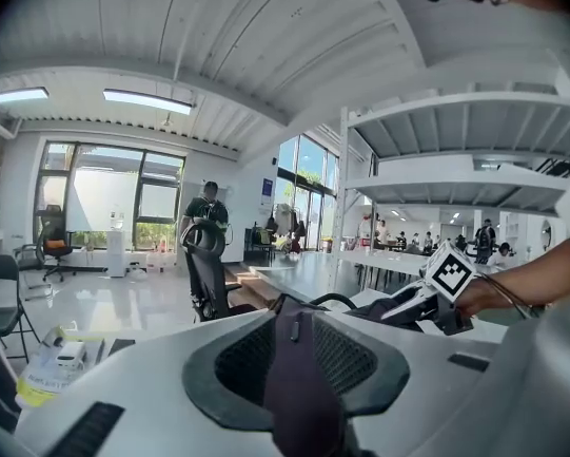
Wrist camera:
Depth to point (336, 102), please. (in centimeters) ~162.4 centimeters
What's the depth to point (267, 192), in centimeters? ~441.4 centimeters
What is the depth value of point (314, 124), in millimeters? ~2048 millimeters
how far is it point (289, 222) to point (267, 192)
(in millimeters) ~1084 millimeters
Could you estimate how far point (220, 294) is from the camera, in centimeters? ~63.1 centimeters
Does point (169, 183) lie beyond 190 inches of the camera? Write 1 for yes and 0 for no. 0
